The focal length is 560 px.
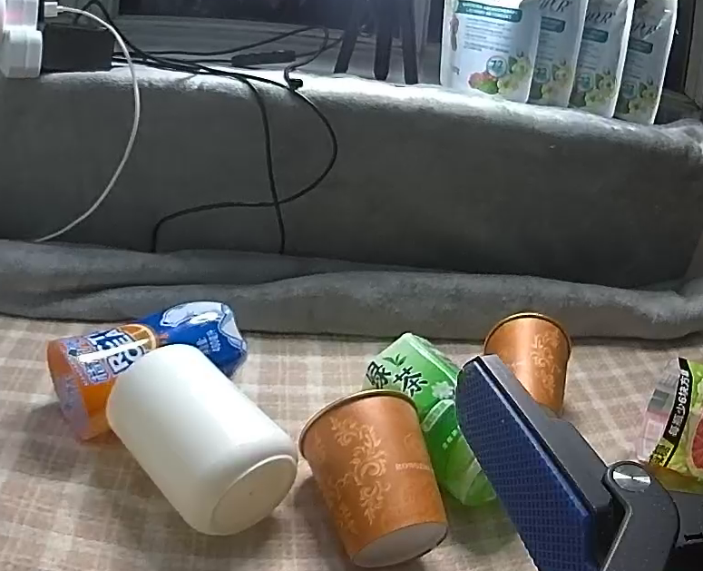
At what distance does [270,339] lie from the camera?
459 millimetres

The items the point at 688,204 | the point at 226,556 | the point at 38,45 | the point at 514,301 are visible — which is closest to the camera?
the point at 226,556

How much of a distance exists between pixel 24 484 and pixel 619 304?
0.511 m

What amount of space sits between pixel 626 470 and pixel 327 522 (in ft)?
0.836

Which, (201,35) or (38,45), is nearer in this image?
(38,45)

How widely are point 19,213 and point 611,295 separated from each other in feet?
1.834

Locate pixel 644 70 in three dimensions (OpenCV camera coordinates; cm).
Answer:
(37.9, -24.1, 59.0)

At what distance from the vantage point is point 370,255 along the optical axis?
49.8cm

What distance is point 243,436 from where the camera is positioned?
264mm

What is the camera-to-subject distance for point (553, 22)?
54.9cm

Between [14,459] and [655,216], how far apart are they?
0.611 metres

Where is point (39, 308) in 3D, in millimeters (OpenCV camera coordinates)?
(-252, 25, 407)

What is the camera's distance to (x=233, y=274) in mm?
459

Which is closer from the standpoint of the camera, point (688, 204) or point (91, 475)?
point (91, 475)

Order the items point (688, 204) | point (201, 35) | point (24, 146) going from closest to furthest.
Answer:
point (24, 146)
point (688, 204)
point (201, 35)

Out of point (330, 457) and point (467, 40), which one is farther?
point (467, 40)

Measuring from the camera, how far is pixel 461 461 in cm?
30.9

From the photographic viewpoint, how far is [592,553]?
7.1cm

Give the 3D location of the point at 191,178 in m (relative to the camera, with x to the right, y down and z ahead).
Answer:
(-0.130, -0.087, 0.439)

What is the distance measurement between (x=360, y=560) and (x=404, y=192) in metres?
0.306

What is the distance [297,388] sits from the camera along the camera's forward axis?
0.412 m

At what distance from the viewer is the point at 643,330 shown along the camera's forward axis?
1.697ft

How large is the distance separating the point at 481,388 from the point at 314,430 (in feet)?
0.694
